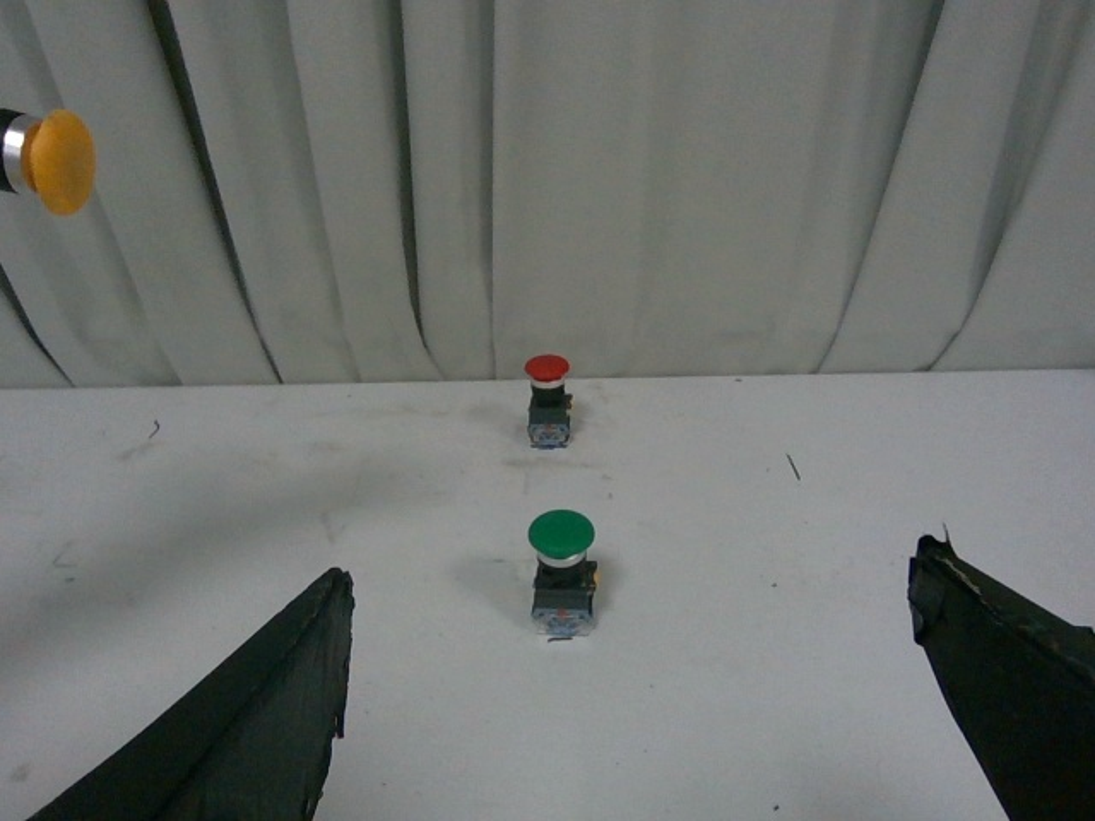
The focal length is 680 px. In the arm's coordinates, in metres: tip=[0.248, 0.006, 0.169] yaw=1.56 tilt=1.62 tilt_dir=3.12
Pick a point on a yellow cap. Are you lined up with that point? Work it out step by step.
Yellow cap: pixel (59, 149)
Going straight down, the gripper lands: below the image
Offset right in the image ≈ -0.193 m
Offset up in the image ≈ 0.197 m
Image right, in the arm's axes = (cos(yaw), sin(yaw)) = (cos(1.56), sin(1.56)) = (0.011, 1.000)
Image up, in the arm's axes = (-sin(yaw), cos(yaw)) = (-1.000, 0.011)
Move = offset right × image right + offset up × image up = -0.193 × (0.011, 1.000) + 0.197 × (-1.000, 0.011) = (-0.199, -0.191) m
Target = tip + move = (0.248, 0.006) + (-0.199, -0.191) = (0.049, -0.185) m
Length of the move = √((-0.199)² + (-0.191)²) = 0.276 m
Lined up (within 0.02 m)? 0.276 ≥ 0.02, so no
